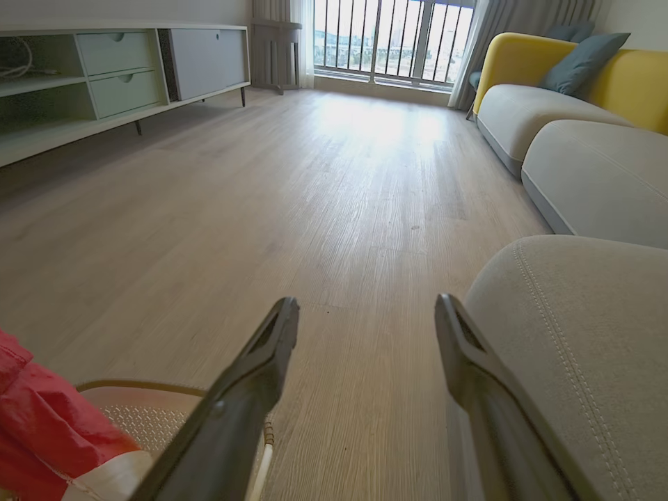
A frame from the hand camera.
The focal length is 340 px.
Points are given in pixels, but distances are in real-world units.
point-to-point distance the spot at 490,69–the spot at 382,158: 1.4 meters
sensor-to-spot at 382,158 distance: 1.8 meters
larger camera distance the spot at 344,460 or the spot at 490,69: The spot at 490,69
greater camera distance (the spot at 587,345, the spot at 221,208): The spot at 221,208
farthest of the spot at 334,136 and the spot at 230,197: The spot at 334,136
